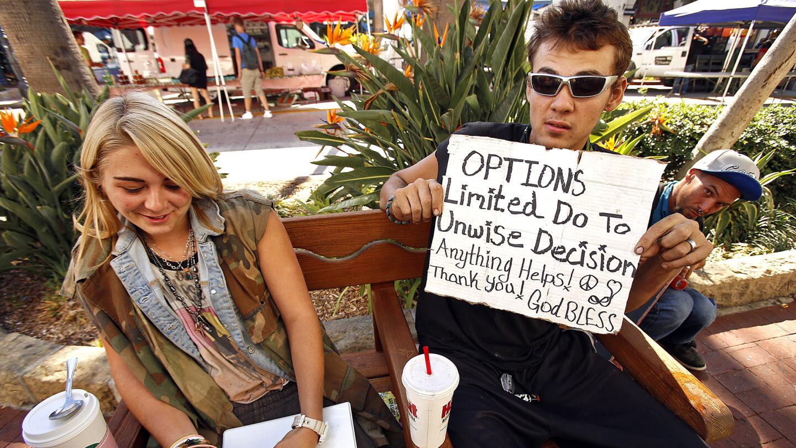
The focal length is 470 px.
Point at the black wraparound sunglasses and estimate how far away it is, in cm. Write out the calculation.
Position in the image: (573, 83)
Opposite edges: (531, 84), (615, 81)
Size in the image = sqrt((615 - 531)**2 + (84 - 81)**2) = 84 px
Actual size ~ 15.5 cm
Depth = focal length * actual size / size in the image = 470 * 15.5 / 84 = 86.7 cm
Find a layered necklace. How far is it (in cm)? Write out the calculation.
Position in the image: (189, 276)
Opposite edges: (142, 235), (206, 331)
Size in the image = sqrt((206 - 142)**2 + (331 - 235)**2) = 115 px
Actual size ~ 21.3 cm
Depth = focal length * actual size / size in the image = 470 * 21.3 / 115 = 87.1 cm
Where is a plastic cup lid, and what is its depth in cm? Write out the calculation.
Position in the image: (431, 381)
Opposite edges: (403, 373), (457, 378)
Size in the image = sqrt((457 - 403)**2 + (378 - 373)**2) = 54 px
Actual size ~ 8.0 cm
Depth = focal length * actual size / size in the image = 470 * 8.0 / 54 = 69.6 cm
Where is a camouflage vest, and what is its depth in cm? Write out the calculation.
Position in the image: (247, 303)
Opposite edges: (71, 267), (401, 431)
Size in the image = sqrt((401 - 71)**2 + (431 - 267)**2) = 369 px
Actual size ~ 68.2 cm
Depth = focal length * actual size / size in the image = 470 * 68.2 / 369 = 86.9 cm
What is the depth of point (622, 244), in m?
0.820
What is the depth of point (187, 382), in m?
0.866
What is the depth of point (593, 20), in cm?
85.6
